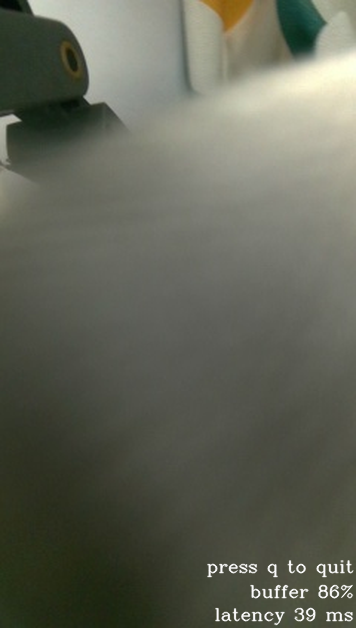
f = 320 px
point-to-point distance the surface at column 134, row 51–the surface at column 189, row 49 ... 3.1 cm
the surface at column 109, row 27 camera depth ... 13.3 cm
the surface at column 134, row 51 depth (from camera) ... 14.1 cm
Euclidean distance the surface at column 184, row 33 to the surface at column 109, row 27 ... 4.2 cm
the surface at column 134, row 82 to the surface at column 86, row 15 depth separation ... 2.5 cm
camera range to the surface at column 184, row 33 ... 15.5 cm
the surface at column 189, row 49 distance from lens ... 15.5 cm
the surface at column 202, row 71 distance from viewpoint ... 15.7 cm
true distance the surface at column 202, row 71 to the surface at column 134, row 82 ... 3.8 cm
